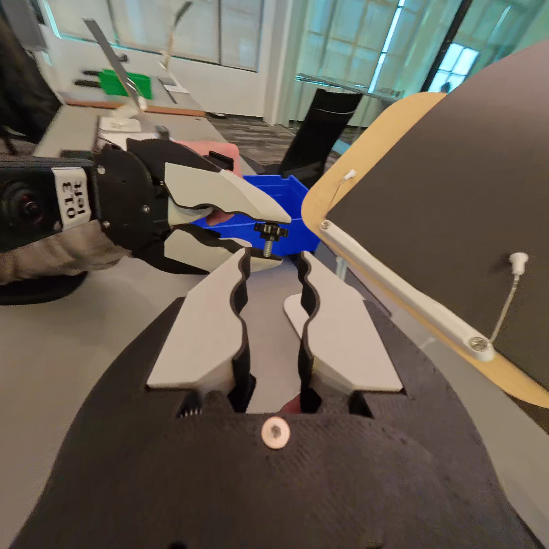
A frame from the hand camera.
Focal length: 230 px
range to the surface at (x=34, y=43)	1852 millimetres.
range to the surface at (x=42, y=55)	3036 millimetres.
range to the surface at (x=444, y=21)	4537 millimetres.
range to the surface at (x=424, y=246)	247 millimetres.
